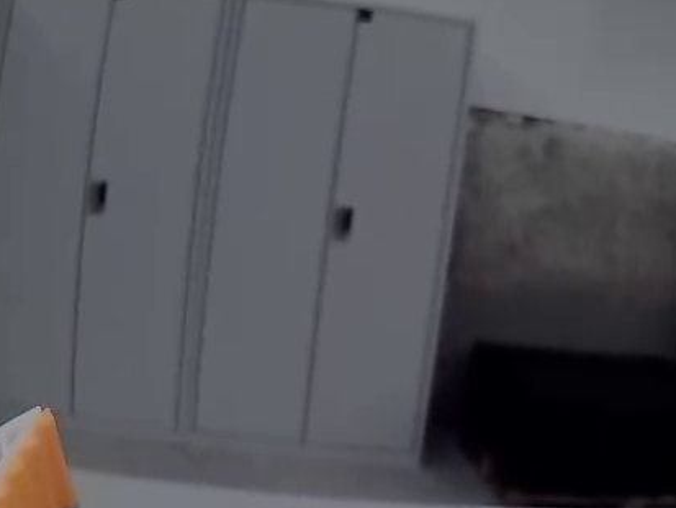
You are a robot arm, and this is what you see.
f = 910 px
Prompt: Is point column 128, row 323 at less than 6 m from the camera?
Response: yes

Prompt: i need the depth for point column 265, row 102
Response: 3.30 m, roughly.

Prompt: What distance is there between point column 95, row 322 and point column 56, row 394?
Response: Around 0.35 m, point to point.

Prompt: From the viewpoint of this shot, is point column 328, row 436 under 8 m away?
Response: yes

